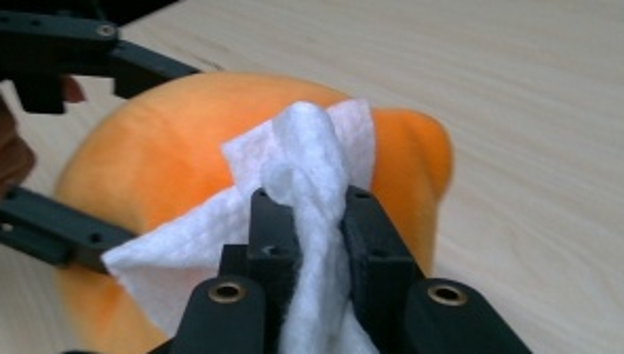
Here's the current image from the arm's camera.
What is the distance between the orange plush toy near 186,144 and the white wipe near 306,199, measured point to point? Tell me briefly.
~4.4 centimeters

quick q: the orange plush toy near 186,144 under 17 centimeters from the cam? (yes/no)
yes

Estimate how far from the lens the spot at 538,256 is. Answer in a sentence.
Its depth is about 21.7 centimeters.

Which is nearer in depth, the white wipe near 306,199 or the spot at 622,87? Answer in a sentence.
The white wipe near 306,199 sits closer.

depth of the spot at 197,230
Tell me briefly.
9.8 centimeters or so.

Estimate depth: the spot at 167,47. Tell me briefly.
45.2 centimeters.

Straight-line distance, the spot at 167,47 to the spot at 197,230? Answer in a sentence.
The distance is about 40.0 centimeters.

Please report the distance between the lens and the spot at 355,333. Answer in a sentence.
It's 7.6 centimeters away.

